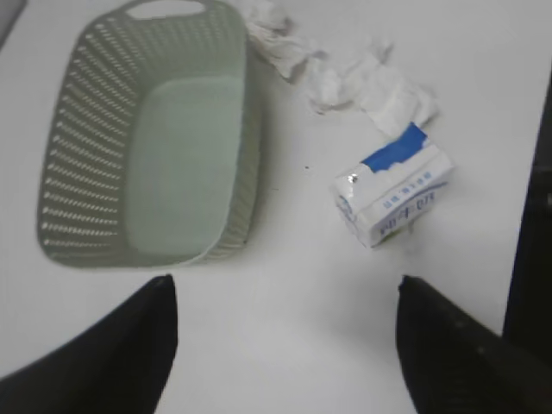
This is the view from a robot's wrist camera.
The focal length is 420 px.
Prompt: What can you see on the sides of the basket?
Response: Its sides have rows of small slots or holes.

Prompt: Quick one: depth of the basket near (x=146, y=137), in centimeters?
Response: Roughly 41.6 centimetres.

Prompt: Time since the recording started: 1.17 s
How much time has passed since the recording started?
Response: 1.17 seconds

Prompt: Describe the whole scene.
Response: An empty plastic basket sits on a white surface, with a small white and blue carton to its right. Some crumpled white pieces that look like tissue lie near the top. Two dark, blurry gripper fingers reach in from the bottom edge.

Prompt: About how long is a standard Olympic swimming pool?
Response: 50 metres

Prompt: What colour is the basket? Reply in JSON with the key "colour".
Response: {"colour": "pale green"}

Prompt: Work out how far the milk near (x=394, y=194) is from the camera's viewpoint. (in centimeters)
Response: About 25.1 centimetres.

